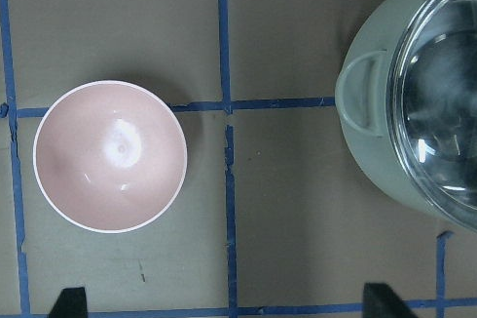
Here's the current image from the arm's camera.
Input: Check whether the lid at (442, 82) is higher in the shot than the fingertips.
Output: Yes.
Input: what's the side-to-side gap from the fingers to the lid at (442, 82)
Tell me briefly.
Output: Approximately 241 millimetres right.
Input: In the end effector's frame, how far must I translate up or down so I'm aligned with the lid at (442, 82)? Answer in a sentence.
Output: It's 79 millimetres up.
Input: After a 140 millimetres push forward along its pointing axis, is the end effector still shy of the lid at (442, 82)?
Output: Yes.
